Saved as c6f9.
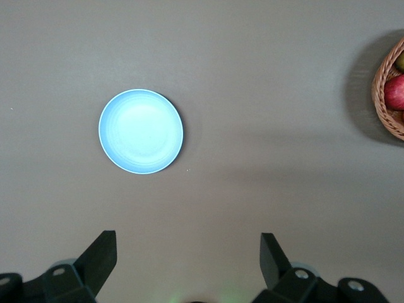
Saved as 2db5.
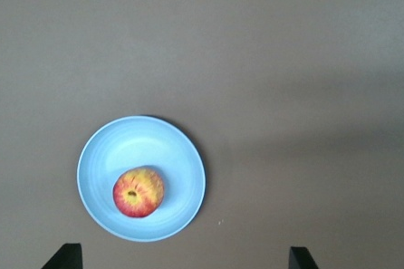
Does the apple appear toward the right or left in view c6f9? right
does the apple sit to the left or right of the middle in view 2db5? left
